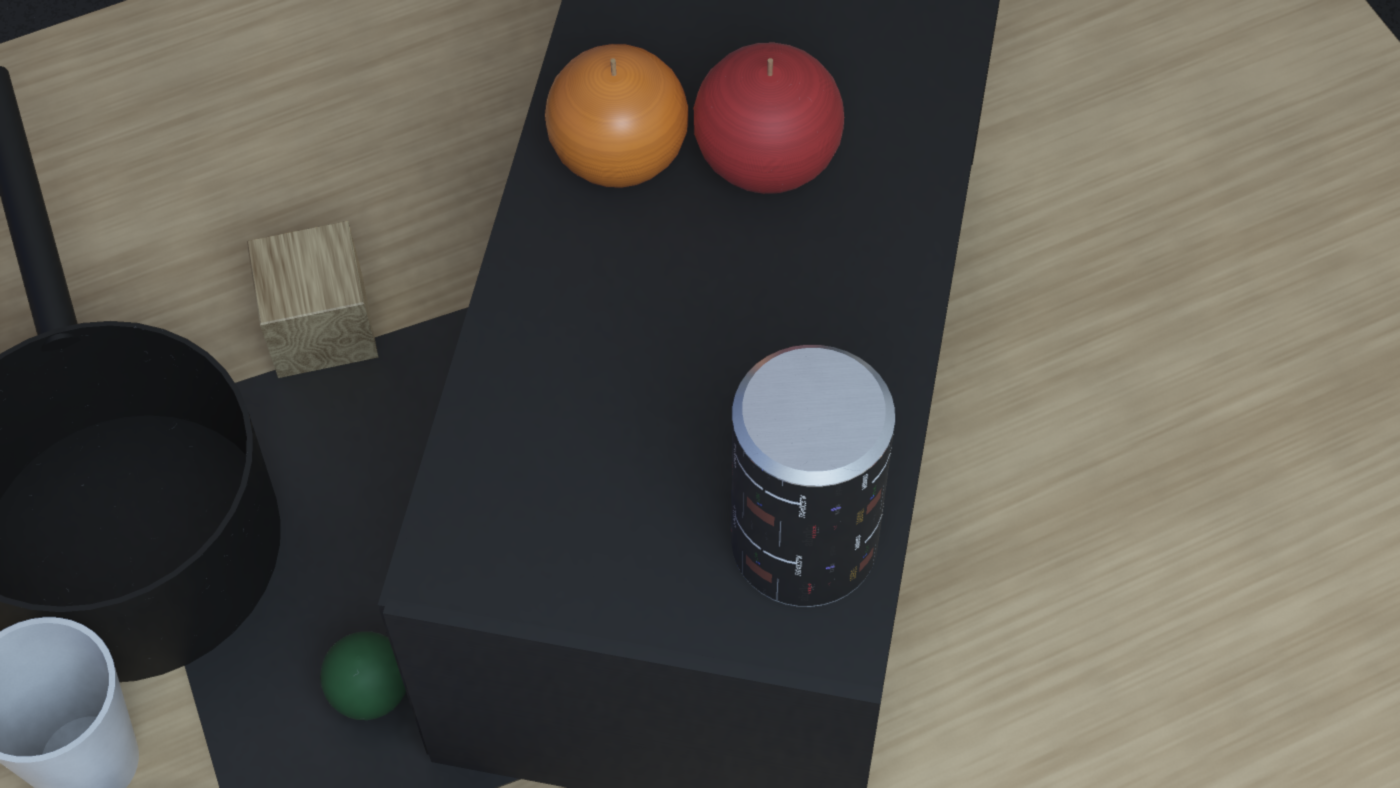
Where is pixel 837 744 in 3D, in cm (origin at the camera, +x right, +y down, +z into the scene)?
(6.3, 16.0, 98.0)

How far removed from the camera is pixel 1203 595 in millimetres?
1159

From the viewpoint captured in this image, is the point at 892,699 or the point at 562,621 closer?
the point at 562,621

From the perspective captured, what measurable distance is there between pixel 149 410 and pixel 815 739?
456 mm

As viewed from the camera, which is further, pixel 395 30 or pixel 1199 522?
pixel 395 30

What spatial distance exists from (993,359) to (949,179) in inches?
7.48

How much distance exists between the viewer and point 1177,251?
1.27 meters

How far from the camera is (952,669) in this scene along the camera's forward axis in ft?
3.73

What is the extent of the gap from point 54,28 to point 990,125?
1.961 feet

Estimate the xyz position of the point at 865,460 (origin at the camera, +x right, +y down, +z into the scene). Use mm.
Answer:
(66, 27, 855)

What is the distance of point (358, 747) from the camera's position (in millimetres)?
1117

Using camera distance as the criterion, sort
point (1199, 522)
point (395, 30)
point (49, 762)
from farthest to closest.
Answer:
point (395, 30), point (1199, 522), point (49, 762)

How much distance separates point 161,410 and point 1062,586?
512 mm

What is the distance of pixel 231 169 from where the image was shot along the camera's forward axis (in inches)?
51.61

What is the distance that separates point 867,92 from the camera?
110.2cm

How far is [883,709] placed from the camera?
1.13 m

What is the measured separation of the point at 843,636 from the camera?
3.107 ft
